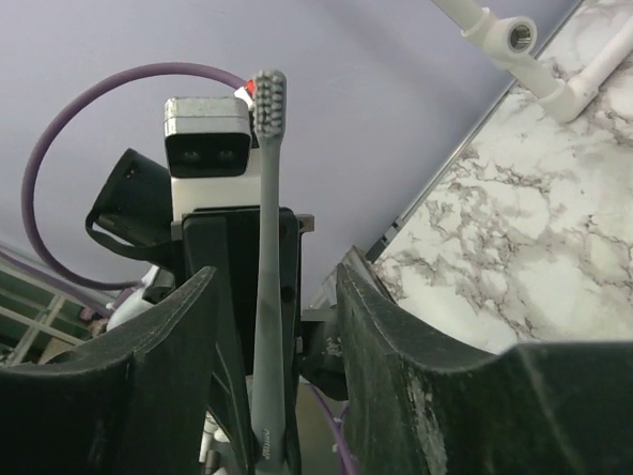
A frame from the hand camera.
Is the grey toothbrush less than 1 in from the gripper's fingertips? No.
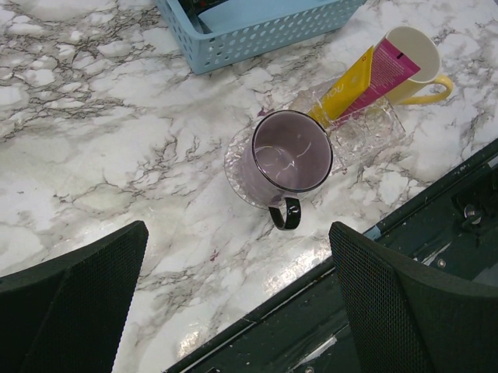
Is the yellow toothpaste less than 4 in from the gripper's fingertips? No.
